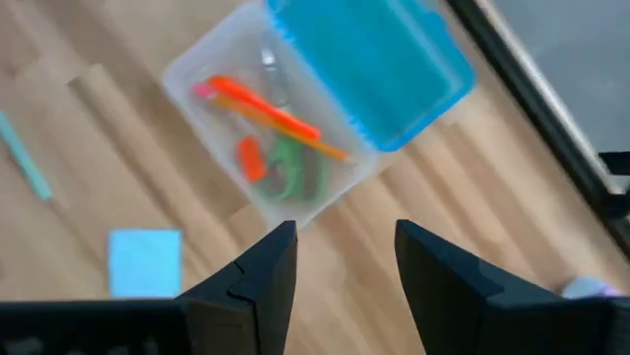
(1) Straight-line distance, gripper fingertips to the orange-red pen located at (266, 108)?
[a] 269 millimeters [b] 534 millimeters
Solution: [a]
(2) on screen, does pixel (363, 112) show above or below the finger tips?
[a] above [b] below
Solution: [a]
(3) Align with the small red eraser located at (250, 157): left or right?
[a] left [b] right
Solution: [a]
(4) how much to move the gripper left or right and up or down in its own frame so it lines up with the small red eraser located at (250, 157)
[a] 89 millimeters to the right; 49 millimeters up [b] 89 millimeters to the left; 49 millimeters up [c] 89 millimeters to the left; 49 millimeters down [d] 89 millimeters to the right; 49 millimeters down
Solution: [c]
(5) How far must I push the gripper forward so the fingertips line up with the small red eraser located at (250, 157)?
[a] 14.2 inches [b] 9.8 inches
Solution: [b]
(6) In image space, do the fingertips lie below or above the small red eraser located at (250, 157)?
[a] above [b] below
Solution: [b]
